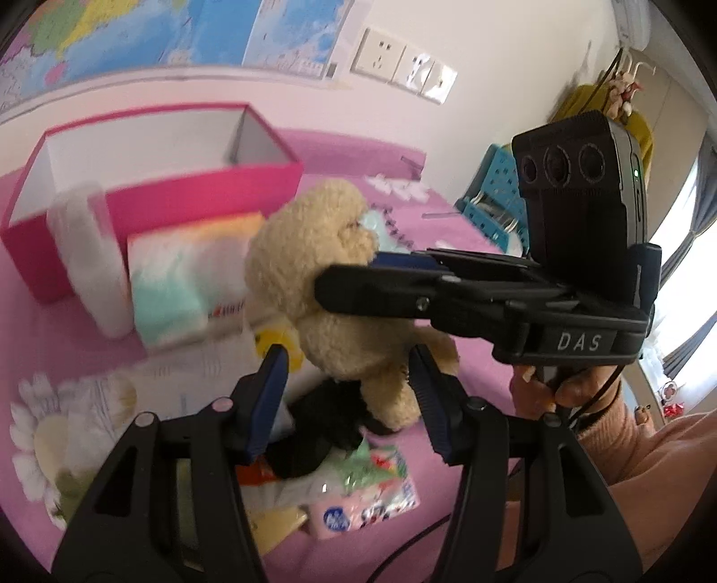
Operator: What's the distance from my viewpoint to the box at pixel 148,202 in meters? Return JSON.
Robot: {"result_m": 0.165}
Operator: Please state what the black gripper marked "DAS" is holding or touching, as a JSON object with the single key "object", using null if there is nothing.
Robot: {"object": "beige plush toy"}
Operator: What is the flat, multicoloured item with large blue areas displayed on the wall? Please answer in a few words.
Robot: A map
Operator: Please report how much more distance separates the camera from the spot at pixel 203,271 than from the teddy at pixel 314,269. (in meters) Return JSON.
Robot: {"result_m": 0.074}
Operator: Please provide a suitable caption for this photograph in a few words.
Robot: Black grippers above a cluttered pink table
